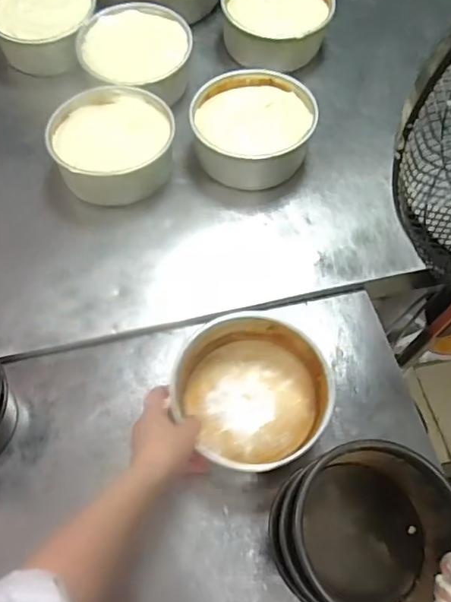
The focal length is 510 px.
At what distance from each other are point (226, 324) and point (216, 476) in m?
0.191

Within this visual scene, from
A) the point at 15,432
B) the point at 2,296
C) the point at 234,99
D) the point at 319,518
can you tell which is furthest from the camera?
the point at 234,99

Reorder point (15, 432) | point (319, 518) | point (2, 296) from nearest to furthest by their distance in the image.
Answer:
point (319, 518), point (15, 432), point (2, 296)

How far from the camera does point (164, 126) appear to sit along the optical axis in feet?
2.608

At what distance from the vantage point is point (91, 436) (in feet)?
2.034

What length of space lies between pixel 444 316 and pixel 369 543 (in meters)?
0.413

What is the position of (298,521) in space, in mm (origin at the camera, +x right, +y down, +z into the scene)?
(66, 199, 441)

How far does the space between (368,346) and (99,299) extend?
38.1cm

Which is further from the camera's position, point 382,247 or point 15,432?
point 382,247

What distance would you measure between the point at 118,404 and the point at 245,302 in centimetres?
23.7

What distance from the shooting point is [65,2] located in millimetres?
934

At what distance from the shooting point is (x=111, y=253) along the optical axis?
30.27 inches

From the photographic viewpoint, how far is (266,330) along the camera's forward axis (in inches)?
25.74

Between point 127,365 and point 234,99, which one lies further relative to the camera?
point 234,99

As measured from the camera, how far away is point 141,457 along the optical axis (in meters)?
0.483

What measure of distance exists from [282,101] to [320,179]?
0.129 m

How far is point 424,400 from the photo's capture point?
5.084 ft

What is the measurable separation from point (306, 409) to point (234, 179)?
1.255 feet

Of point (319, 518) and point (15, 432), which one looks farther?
point (15, 432)

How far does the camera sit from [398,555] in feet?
1.650

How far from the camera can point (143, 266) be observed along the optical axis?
29.36 inches

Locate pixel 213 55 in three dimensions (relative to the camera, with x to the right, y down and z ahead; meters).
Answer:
(-0.025, -0.437, 0.986)

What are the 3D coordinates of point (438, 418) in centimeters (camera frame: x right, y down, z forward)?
(63.2, 35.5, 153.3)
